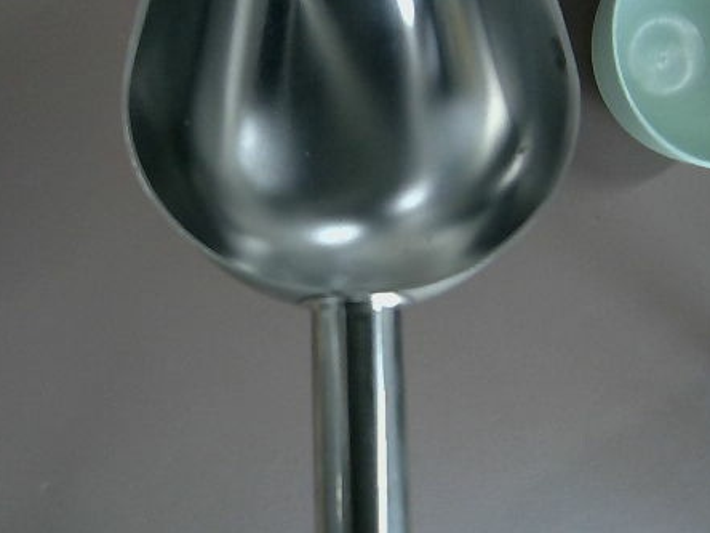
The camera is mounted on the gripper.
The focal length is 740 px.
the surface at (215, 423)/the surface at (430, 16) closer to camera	The surface at (430, 16)
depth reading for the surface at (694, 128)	418mm
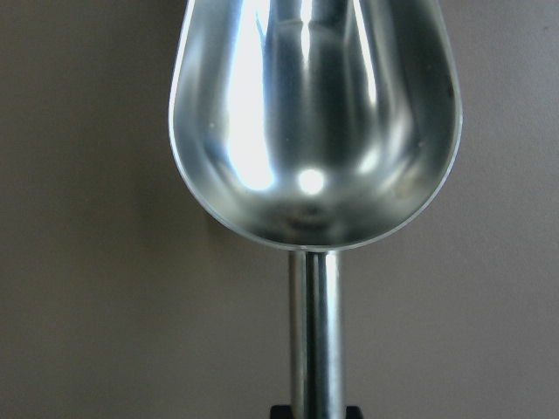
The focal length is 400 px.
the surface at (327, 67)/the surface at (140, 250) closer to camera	The surface at (327, 67)
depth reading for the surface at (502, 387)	212mm
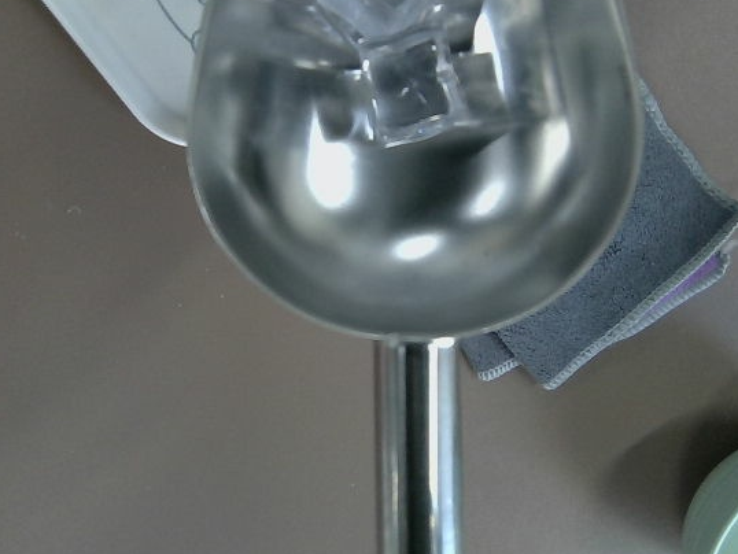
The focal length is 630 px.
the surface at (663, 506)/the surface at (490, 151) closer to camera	The surface at (490, 151)
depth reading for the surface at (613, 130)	160mm
